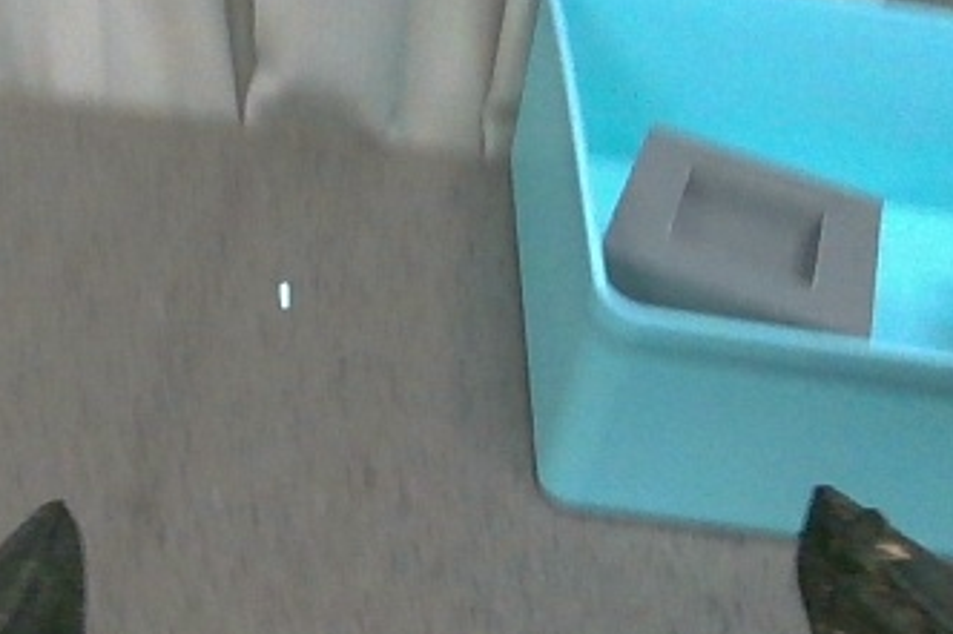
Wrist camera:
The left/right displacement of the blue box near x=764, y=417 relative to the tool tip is thirteen centimetres to the right.
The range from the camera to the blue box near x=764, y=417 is thirty-six centimetres.
